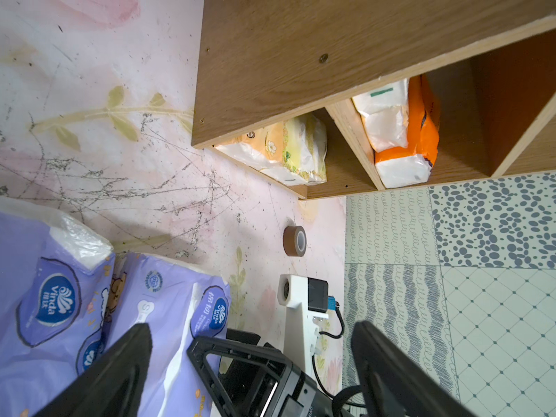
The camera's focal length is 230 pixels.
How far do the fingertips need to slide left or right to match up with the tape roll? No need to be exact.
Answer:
Close to 3 inches right.
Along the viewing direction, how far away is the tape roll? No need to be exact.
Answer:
Its depth is about 18 inches.
